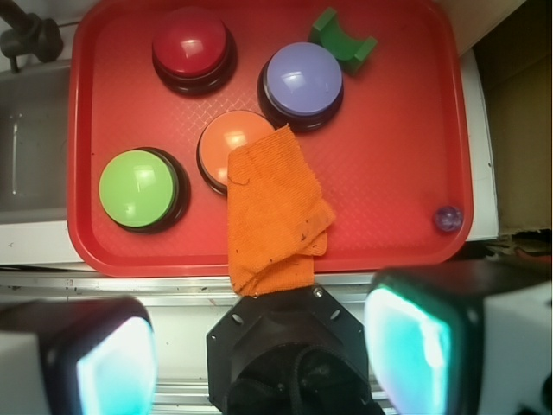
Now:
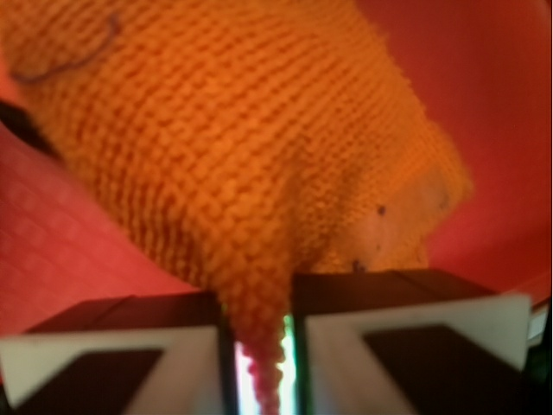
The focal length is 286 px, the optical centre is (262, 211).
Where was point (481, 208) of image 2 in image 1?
[355, 232]
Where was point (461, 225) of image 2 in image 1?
[346, 236]
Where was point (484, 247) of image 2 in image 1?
[354, 246]
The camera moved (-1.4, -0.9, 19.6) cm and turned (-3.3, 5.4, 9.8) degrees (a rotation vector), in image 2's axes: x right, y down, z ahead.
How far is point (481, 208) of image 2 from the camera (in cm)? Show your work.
In image 1: (355, 232)
Lens distortion: too large to triangulate
Depth: about 10.2 cm
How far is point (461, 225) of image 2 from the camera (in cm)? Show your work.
In image 1: (346, 236)
Lens distortion: too large to triangulate
Depth: about 10.1 cm
